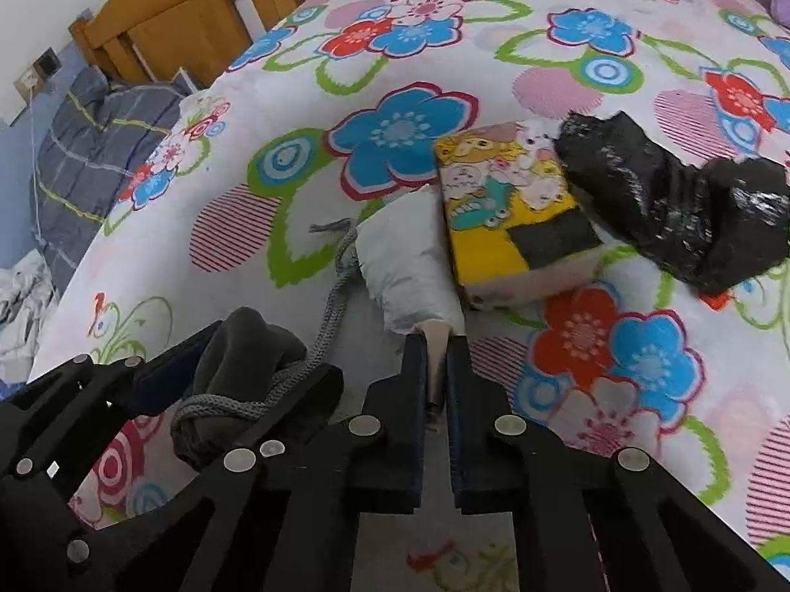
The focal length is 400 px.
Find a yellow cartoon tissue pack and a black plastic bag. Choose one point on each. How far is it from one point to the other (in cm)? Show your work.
Yellow cartoon tissue pack: at (520, 238), depth ≈ 13.1 cm
Black plastic bag: at (713, 224), depth ≈ 11.5 cm
Offset across the image ≈ 7.0 cm
Depth offset = 13.1 - 11.5 = 1.6 cm
Straight-line distance = √(offset across the image² + depth offset²) = √(7.0² + 1.6²) = 7.2 cm
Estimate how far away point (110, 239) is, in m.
0.211
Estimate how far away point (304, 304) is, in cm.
15.9
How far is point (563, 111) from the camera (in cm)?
19.9
